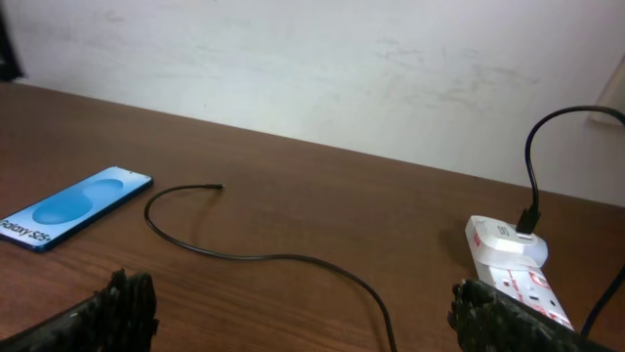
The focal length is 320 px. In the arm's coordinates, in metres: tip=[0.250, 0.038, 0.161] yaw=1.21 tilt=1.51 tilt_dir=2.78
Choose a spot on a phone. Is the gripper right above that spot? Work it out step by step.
Phone: at (37, 228)
Where the gripper would land: below the picture
Gap right in the picture ≈ -0.271 m
Gap up in the picture ≈ 0.193 m
Picture right, in the arm's axes = (cos(yaw), sin(yaw)) = (cos(1.21), sin(1.21)) = (0.353, 0.936)
Picture up, in the arm's axes = (-sin(yaw), cos(yaw)) = (-0.936, 0.353)
Move = gap right × picture right + gap up × picture up = -0.271 × (0.353, 0.936) + 0.193 × (-0.936, 0.353) = (-0.276, -0.186) m
New position = tip + move = (0.250, 0.038) + (-0.276, -0.186) = (-0.026, -0.148) m
Length of the move = √((-0.276)² + (-0.186)²) = 0.333 m
Lined up (within 0.02 m)? 0.333 ≥ 0.02, so no
